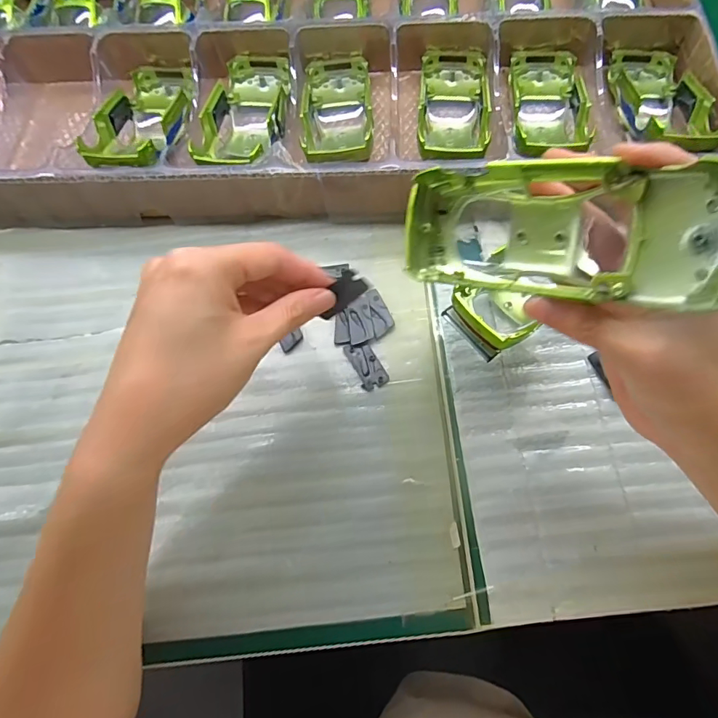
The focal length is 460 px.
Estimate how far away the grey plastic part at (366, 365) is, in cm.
30.7
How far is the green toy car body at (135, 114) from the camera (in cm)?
37.1
